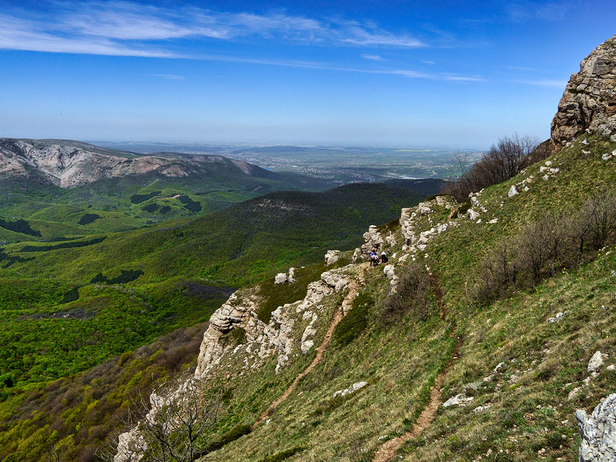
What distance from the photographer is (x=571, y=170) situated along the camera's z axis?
111 feet

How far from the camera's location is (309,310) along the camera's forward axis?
44.1 m

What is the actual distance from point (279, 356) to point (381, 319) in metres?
15.1

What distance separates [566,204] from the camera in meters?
30.3

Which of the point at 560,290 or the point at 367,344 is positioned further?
the point at 367,344

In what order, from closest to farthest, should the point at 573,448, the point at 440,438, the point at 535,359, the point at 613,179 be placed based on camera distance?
1. the point at 573,448
2. the point at 440,438
3. the point at 535,359
4. the point at 613,179

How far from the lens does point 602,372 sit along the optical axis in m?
10.1

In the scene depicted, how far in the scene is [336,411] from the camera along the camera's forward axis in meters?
21.3

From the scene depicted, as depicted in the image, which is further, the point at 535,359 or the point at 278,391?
the point at 278,391

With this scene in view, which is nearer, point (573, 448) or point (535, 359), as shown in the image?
point (573, 448)

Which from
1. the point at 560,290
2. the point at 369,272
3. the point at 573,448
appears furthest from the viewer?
the point at 369,272

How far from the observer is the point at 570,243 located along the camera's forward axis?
81.5 ft

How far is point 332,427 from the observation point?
18725 mm

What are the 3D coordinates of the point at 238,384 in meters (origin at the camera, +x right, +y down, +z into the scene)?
(-9.67, 21.37, 40.70)

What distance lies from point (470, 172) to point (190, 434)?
77.4 metres

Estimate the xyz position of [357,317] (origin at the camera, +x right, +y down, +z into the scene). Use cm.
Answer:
(597, 1055, 3545)

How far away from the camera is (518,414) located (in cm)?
1045

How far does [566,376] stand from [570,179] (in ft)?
104

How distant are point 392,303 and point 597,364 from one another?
22.0 meters

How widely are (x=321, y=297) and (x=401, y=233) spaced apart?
777 inches

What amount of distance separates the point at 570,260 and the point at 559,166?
1931 centimetres

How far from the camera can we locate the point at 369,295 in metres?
37.8

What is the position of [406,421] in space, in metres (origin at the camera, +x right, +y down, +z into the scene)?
(4.98, 9.68, 14.75)
